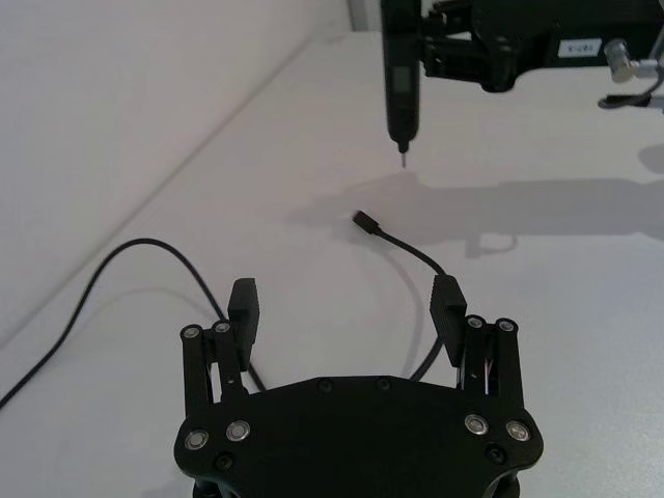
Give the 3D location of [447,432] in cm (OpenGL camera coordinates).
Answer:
(3.0, -4.7, -10.6)

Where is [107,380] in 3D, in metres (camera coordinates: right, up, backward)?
(-0.189, -0.110, -0.342)

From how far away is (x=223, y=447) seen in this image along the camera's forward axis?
0.340 feet

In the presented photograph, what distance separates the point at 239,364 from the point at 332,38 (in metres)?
0.782

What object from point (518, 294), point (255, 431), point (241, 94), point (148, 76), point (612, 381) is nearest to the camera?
point (255, 431)

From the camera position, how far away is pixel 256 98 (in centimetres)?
67.0

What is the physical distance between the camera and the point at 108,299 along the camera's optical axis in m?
0.407

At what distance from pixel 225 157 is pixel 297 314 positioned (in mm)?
302

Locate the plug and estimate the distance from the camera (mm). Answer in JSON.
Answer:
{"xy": [363, 220], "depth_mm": 410}

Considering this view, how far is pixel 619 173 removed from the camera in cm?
37.5

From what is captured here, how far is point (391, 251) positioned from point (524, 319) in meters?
0.128

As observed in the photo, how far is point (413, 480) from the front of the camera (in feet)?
0.312

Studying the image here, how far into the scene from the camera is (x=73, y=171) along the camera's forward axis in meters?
0.423

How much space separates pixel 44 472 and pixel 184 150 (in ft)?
1.290

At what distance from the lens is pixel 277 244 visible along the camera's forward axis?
422 mm

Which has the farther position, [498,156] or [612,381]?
[498,156]

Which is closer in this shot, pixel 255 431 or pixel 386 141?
pixel 255 431

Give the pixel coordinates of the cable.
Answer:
[410, 247]

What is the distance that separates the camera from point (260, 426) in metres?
0.109
